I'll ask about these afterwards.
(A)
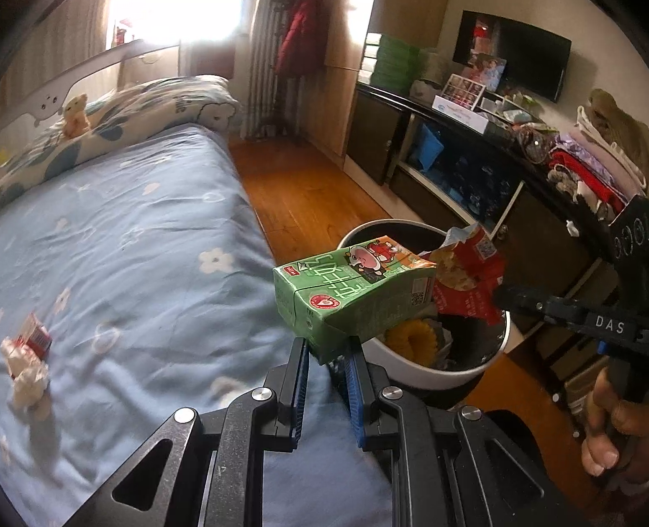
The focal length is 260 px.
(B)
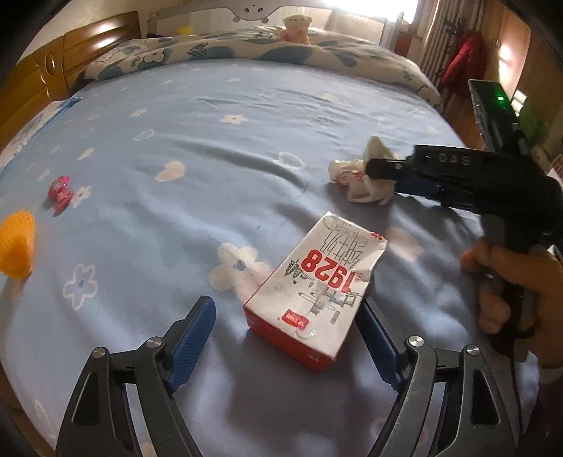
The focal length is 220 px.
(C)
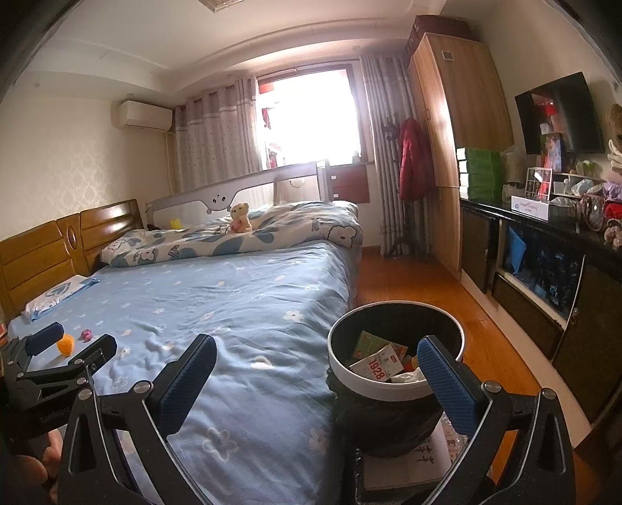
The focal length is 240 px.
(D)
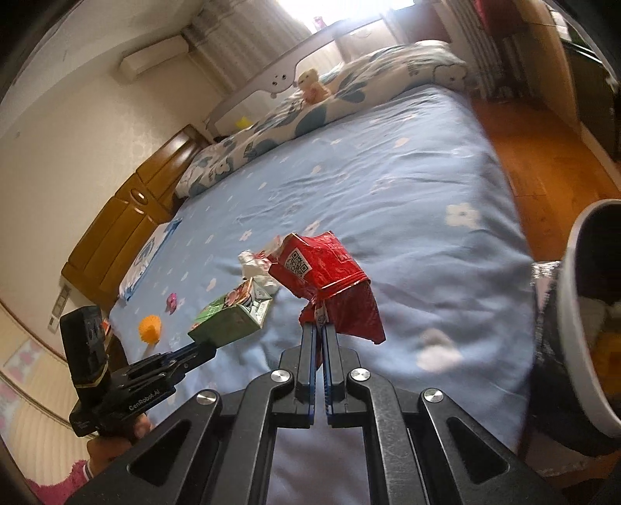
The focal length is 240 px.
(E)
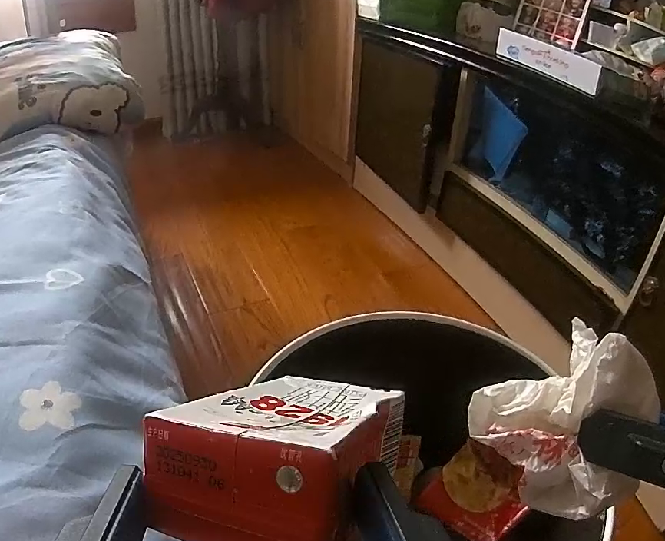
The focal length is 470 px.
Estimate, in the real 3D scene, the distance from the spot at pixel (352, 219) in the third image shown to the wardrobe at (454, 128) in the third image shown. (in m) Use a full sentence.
The wardrobe at (454, 128) in the third image shown lies at a distance from the spot at pixel (352, 219) in the third image shown of about 0.997 metres.
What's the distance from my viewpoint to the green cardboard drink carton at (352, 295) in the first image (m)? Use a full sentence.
From where the picture was taken, the green cardboard drink carton at (352, 295) in the first image is about 0.115 metres away.
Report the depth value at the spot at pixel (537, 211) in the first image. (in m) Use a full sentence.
The estimated depth of the spot at pixel (537, 211) in the first image from the camera is 0.632 metres.
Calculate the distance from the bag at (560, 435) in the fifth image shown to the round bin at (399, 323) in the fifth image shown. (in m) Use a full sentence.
The segment joining the bag at (560, 435) in the fifth image shown and the round bin at (399, 323) in the fifth image shown has a length of 0.147 metres.
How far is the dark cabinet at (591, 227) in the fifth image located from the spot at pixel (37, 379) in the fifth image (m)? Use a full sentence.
The 3D distance between the dark cabinet at (591, 227) in the fifth image and the spot at pixel (37, 379) in the fifth image comes to 0.990 metres.
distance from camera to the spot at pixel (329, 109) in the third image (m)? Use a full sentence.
The camera is separated from the spot at pixel (329, 109) in the third image by 2.125 metres.
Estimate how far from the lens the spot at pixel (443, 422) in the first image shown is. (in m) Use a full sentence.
The spot at pixel (443, 422) in the first image shown lies at roughly 0.063 metres from the camera.
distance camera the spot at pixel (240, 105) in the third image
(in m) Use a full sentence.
The camera is separated from the spot at pixel (240, 105) in the third image by 2.021 metres.
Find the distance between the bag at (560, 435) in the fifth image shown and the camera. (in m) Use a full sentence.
Measured from the camera, the bag at (560, 435) in the fifth image shown is 0.148 metres away.
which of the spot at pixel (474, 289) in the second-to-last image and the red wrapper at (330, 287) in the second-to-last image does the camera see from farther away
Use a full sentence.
Looking at the spot at pixel (474, 289) in the second-to-last image and the red wrapper at (330, 287) in the second-to-last image, the one further back is the spot at pixel (474, 289) in the second-to-last image.
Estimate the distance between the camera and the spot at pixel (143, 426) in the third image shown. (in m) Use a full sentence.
From where the picture was taken, the spot at pixel (143, 426) in the third image shown is about 0.047 metres away.
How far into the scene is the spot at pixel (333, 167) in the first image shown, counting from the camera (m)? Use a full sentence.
Measured from the camera, the spot at pixel (333, 167) in the first image shown is 1.698 metres away.
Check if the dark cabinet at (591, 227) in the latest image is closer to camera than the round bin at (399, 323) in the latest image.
No
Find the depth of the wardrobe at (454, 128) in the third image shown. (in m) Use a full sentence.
The wardrobe at (454, 128) in the third image shown sits 1.211 metres from the camera.
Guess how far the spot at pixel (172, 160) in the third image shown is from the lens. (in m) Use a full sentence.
The camera sees the spot at pixel (172, 160) in the third image shown at a depth of 2.304 metres.
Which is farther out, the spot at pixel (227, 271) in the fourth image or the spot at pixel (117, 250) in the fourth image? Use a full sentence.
In terms of distance to the camera, between the spot at pixel (227, 271) in the fourth image and the spot at pixel (117, 250) in the fourth image the larger belongs to the spot at pixel (117, 250) in the fourth image.
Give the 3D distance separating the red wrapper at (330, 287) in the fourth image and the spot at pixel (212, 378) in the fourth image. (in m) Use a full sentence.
The red wrapper at (330, 287) in the fourth image and the spot at pixel (212, 378) in the fourth image are 0.255 metres apart.
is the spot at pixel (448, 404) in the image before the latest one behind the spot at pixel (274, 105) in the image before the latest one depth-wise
No
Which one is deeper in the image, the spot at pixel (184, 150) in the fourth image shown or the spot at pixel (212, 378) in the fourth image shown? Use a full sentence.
Looking at the spot at pixel (212, 378) in the fourth image shown and the spot at pixel (184, 150) in the fourth image shown, the one further back is the spot at pixel (184, 150) in the fourth image shown.
